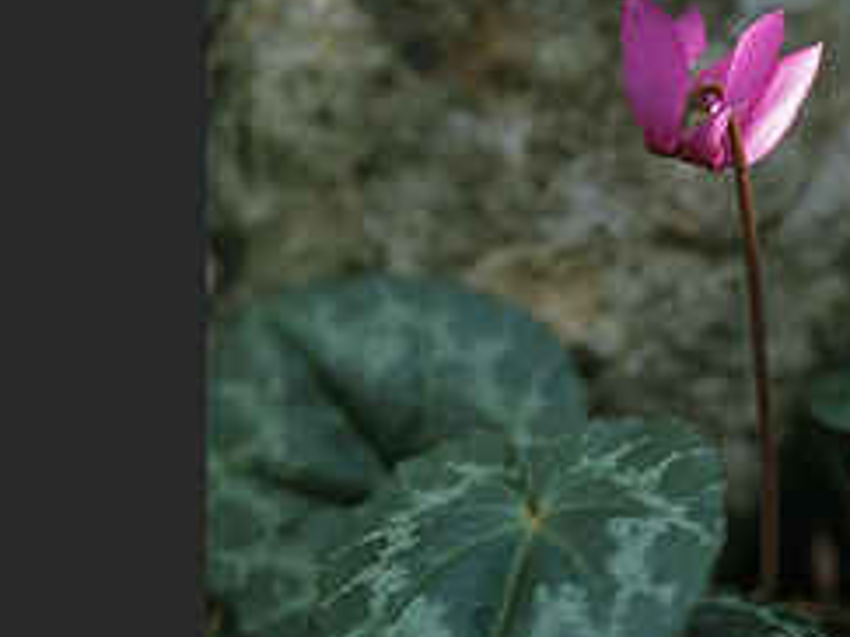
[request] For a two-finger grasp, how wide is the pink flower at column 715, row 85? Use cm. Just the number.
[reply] 2.6
